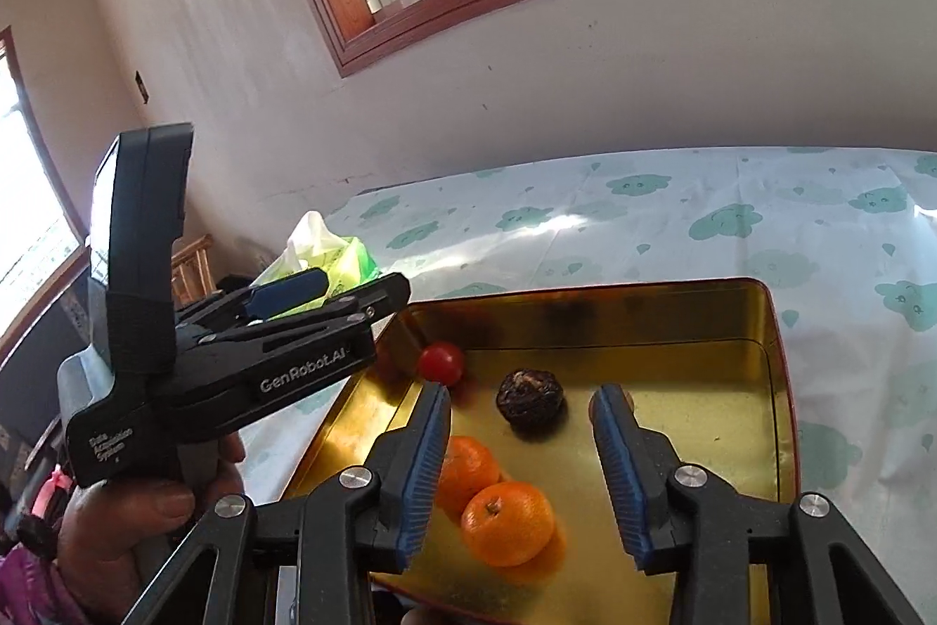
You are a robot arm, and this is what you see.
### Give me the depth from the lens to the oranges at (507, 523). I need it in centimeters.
Close to 16.4 centimeters.

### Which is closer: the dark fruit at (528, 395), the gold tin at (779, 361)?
The gold tin is in front.

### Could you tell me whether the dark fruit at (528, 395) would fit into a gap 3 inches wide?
yes

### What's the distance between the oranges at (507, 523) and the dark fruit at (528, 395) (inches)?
Straight line: 3.1 inches.

